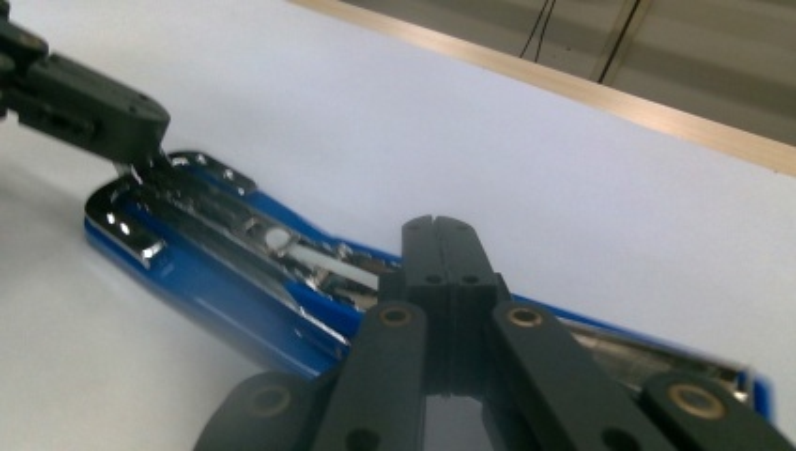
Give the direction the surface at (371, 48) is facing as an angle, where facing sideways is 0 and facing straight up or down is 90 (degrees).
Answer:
About 90°
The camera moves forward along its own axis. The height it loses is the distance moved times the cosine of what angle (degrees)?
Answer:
About 45°
